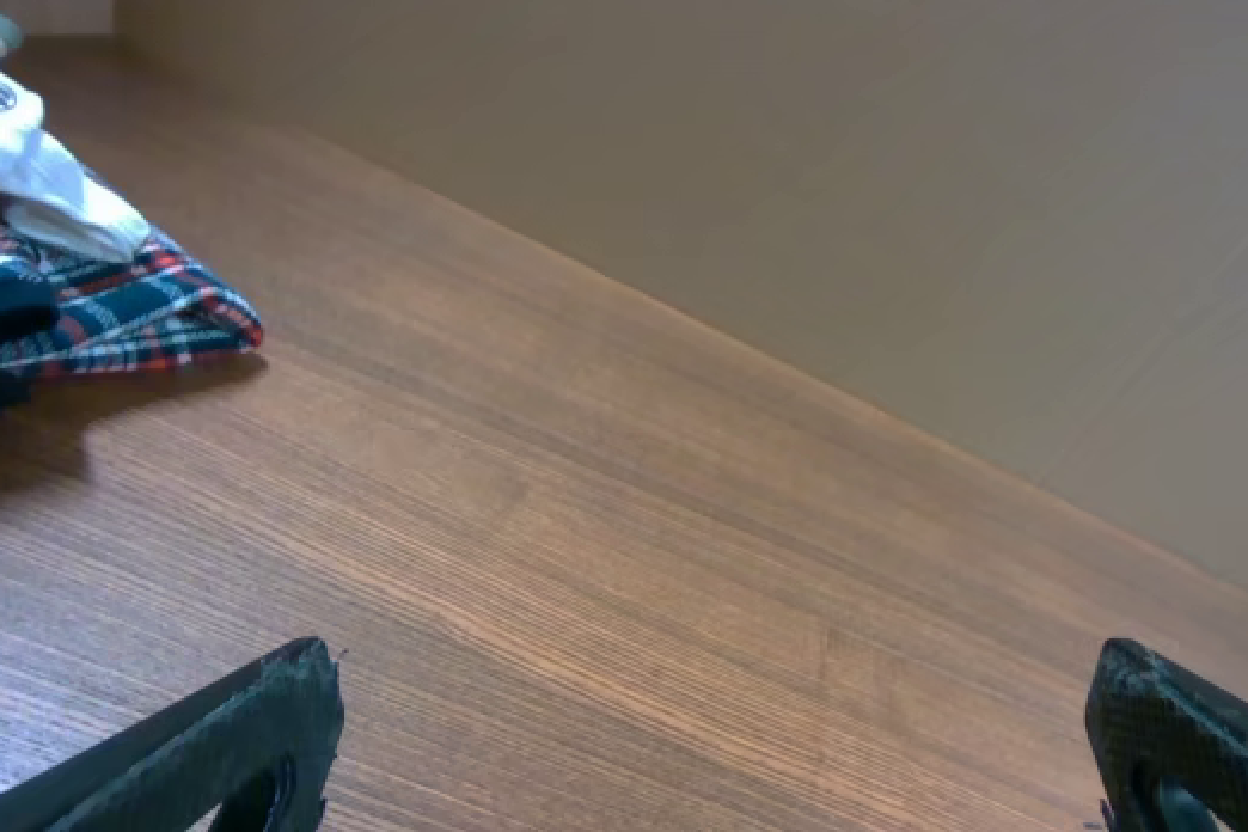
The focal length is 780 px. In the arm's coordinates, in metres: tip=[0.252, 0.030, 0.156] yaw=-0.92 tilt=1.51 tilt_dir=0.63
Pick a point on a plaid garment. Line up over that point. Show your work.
Plaid garment: at (120, 331)
Going straight down, the gripper lands: below the picture
Gap right in the picture ≈ -0.196 m
Gap up in the picture ≈ 0.212 m
Picture right, in the arm's axes = (cos(yaw), sin(yaw)) = (cos(-0.92), sin(-0.92)) = (0.606, -0.796)
Picture up, in the arm's axes = (-sin(yaw), cos(yaw)) = (0.796, 0.606)
Move = gap right · picture right + gap up · picture up = -0.196 · (0.606, -0.796) + 0.212 · (0.796, 0.606) = (0.050, 0.284) m
Goal = tip + move = (0.252, 0.030) + (0.050, 0.284) = (0.302, 0.314) m
Length of the move = √(0.050² + 0.284²) = 0.288 m
Lined up already (within 0.02 m)? 0.288 ≥ 0.02, so no
